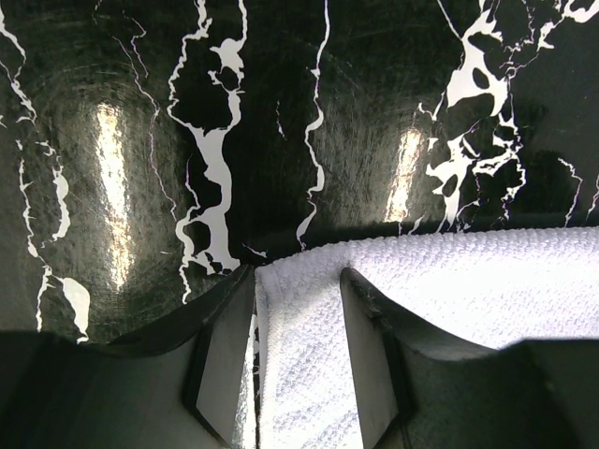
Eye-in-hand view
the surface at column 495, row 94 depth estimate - 6 in
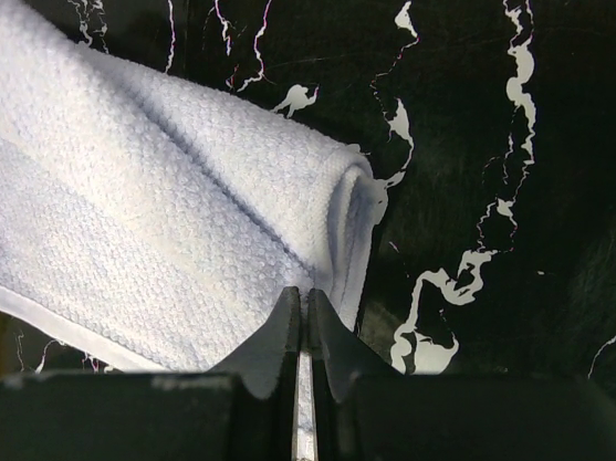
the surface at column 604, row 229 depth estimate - 5 in
